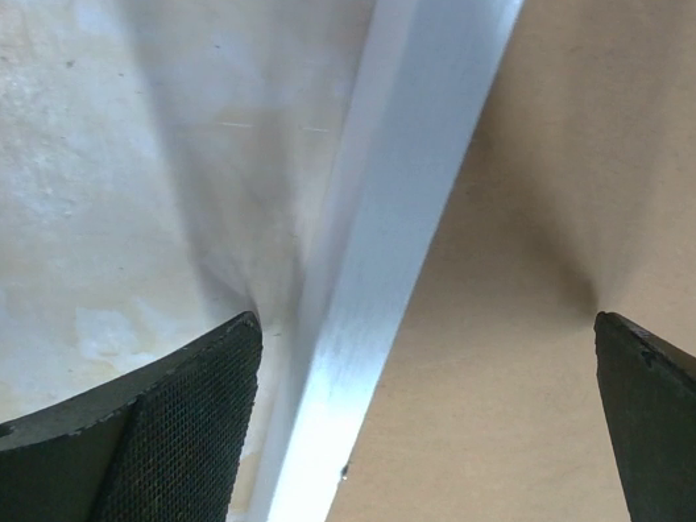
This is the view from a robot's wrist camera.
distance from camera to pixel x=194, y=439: 0.110m.
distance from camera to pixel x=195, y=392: 0.111m.
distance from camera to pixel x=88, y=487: 0.078m.
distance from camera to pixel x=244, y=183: 0.132m.
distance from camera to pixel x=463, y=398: 0.190m.
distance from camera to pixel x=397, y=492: 0.216m.
